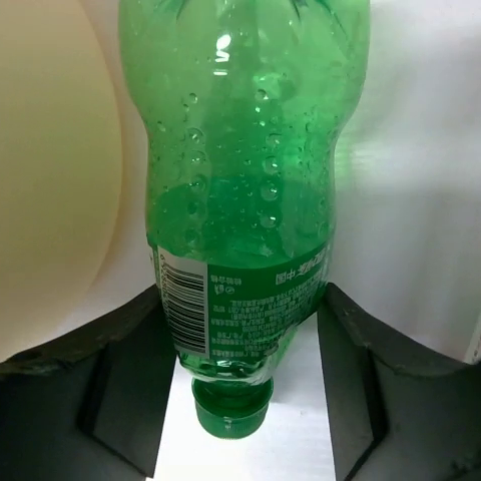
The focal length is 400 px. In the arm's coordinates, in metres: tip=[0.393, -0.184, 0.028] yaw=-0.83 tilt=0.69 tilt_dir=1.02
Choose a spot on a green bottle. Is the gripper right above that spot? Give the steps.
Green bottle: at (244, 87)
Spot straight below the gripper: (249, 288)
Offset right in the picture: about 0.012 m
Offset up in the picture: about 0.064 m
Picture right, in the arm's axes = (cos(yaw), sin(yaw)) = (cos(-0.83), sin(-0.83)) = (0.675, -0.738)
Picture up, in the arm's axes = (-sin(yaw), cos(yaw)) = (0.738, 0.675)
Move = offset right * picture right + offset up * picture up = 0.012 * (0.675, -0.738) + 0.064 * (0.738, 0.675) = (0.055, 0.034) m
Target = tip + move = (0.393, -0.184) + (0.055, 0.034) = (0.448, -0.150) m
Distance to move = sqrt(0.055^2 + 0.034^2) = 0.065 m
Lined up (within 0.02 m)? 0.065 >= 0.02, so no
